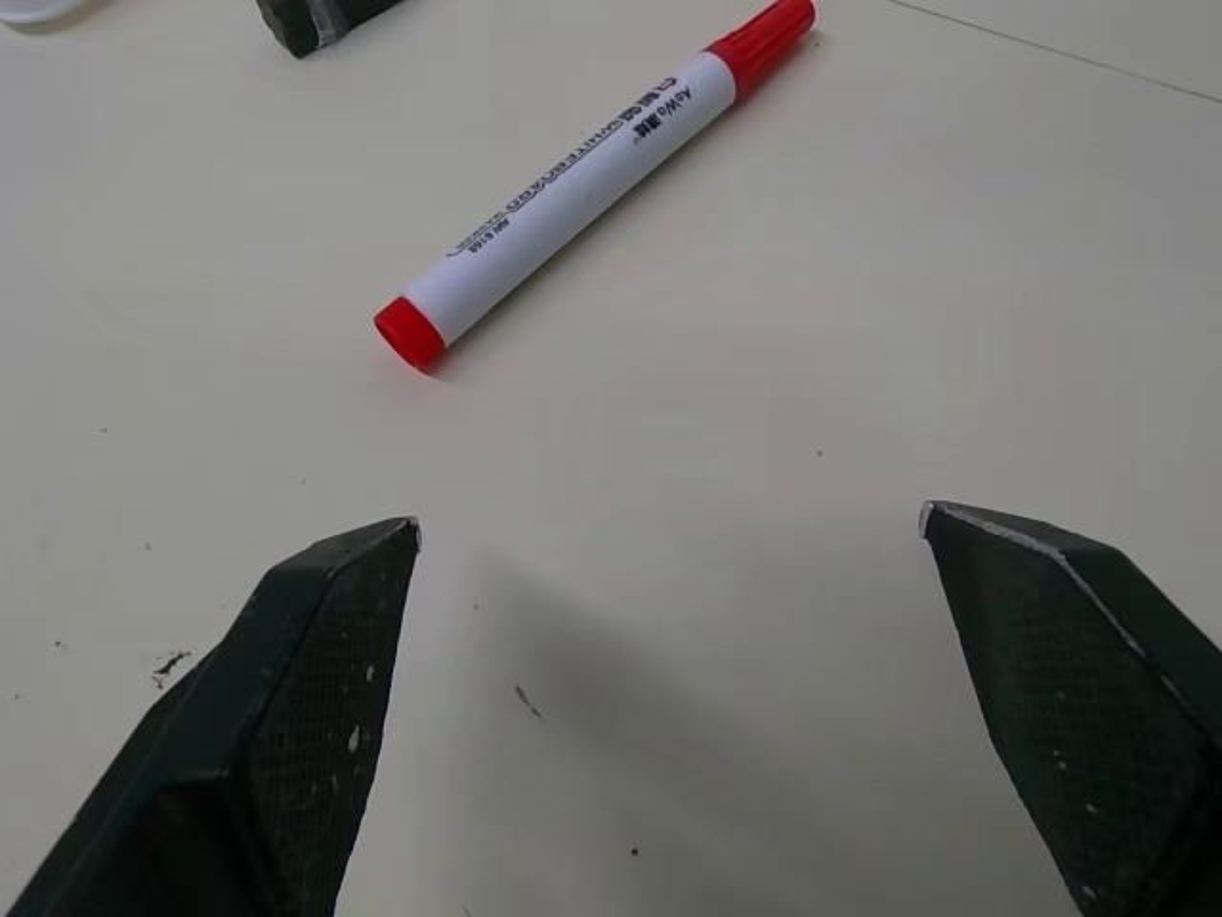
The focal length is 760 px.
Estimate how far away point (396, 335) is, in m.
0.151
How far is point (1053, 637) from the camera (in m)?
0.073
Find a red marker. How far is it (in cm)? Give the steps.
Location: (583, 184)
Edges: (578, 147), (622, 198)
Apparent size = sqrt((622 - 578)**2 + (198 - 147)**2) = 67 px
Real size ~ 1.5 cm
Depth = focal length * real size / apparent size = 760 * 1.5 / 67 = 17.0 cm
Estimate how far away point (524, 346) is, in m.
0.169
